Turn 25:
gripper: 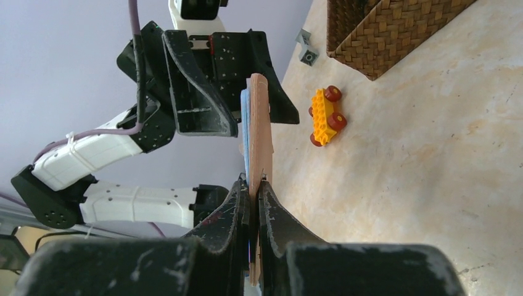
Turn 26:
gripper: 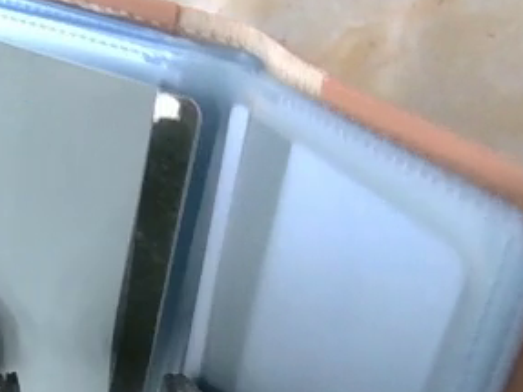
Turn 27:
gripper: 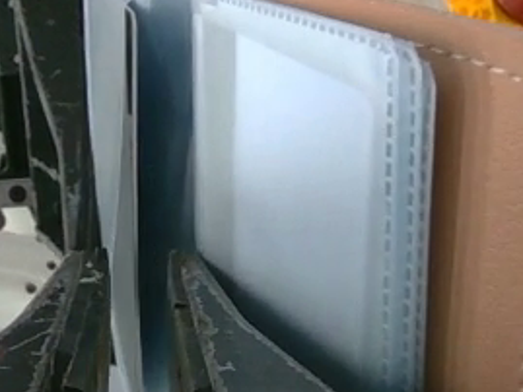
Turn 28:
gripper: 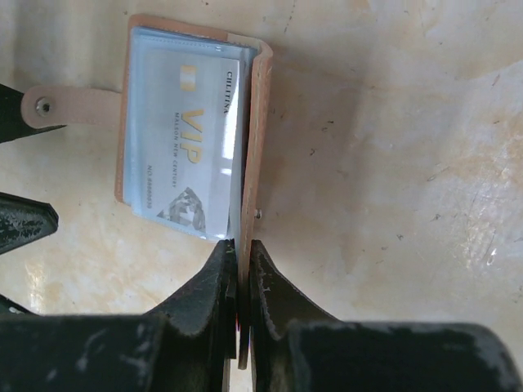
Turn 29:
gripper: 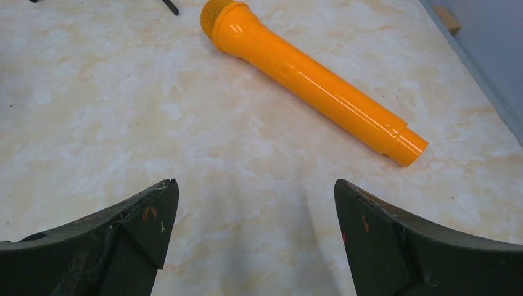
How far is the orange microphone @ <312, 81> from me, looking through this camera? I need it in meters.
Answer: 0.223
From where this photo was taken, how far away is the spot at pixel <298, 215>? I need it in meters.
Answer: 0.199
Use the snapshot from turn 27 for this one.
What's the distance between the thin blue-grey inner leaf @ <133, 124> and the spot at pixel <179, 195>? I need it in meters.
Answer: 0.017
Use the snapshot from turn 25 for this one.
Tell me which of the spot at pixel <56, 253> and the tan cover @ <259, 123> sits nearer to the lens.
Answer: spot at pixel <56, 253>
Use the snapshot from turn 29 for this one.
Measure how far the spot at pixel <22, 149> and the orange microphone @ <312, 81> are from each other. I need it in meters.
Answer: 0.255
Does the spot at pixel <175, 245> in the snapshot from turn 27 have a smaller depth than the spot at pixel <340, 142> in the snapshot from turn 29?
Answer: Yep.
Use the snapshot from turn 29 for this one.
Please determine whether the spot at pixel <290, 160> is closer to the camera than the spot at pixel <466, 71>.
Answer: Yep.
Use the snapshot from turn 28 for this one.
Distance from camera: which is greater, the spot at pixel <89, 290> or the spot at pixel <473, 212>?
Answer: spot at pixel <89, 290>
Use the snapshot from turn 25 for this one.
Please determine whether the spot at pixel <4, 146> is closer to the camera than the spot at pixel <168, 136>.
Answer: Nope.
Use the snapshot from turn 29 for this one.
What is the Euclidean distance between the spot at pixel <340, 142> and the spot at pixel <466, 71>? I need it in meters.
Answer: 0.165
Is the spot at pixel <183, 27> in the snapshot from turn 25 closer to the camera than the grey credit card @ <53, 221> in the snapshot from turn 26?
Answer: Nope.
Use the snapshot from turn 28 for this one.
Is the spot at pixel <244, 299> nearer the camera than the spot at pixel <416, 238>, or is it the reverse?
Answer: spot at pixel <244, 299>
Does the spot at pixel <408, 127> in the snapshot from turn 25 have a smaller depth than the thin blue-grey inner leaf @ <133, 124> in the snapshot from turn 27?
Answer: Nope.
